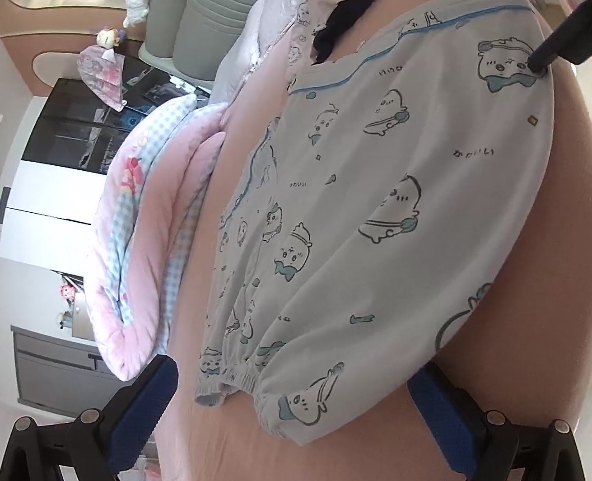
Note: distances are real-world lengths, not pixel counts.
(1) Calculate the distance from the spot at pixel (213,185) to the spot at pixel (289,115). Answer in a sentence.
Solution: They're about 50.9 centimetres apart.
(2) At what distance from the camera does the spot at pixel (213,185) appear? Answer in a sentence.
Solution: The spot at pixel (213,185) sits about 72.1 centimetres away.
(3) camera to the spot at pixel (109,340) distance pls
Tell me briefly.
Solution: 67.1 centimetres from the camera.
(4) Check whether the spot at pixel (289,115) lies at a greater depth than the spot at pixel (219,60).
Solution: no
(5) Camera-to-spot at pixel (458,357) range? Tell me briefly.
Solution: Around 8.7 centimetres.
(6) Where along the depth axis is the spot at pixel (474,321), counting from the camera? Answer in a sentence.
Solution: The depth is 8.6 centimetres.
